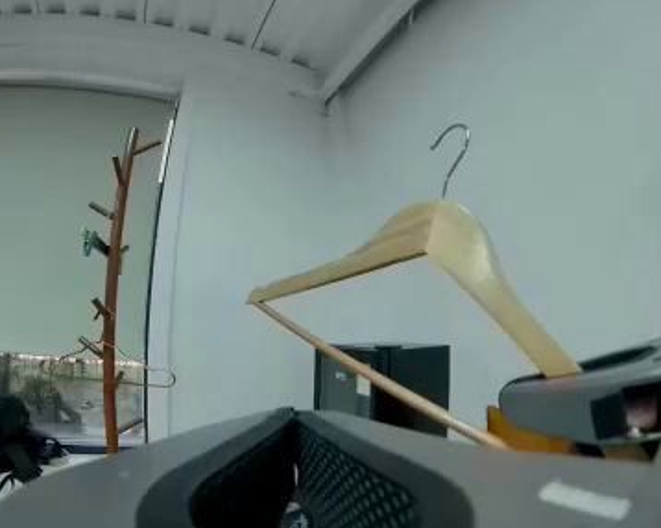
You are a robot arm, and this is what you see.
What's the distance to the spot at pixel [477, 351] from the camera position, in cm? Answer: 96.9 cm
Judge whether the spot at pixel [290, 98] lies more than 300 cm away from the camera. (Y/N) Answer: N
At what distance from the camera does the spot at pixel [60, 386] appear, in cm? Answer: 98.6 cm
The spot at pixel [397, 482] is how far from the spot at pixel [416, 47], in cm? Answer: 182.1 cm
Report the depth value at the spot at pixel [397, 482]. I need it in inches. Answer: 2.4 in
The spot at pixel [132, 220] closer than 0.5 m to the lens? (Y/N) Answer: N
